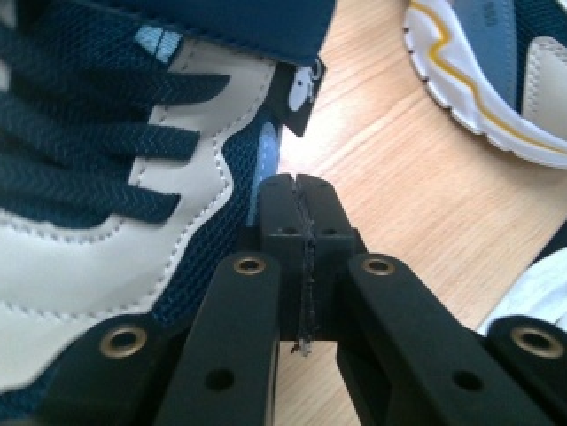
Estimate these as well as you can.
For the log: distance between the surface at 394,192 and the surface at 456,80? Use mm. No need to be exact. 62
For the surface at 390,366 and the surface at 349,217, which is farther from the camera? surface at 349,217
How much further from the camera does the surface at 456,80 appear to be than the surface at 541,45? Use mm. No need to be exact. 24
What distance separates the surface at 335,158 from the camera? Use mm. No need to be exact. 165
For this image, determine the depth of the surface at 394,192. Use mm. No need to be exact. 166
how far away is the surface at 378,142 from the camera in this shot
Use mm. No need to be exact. 174
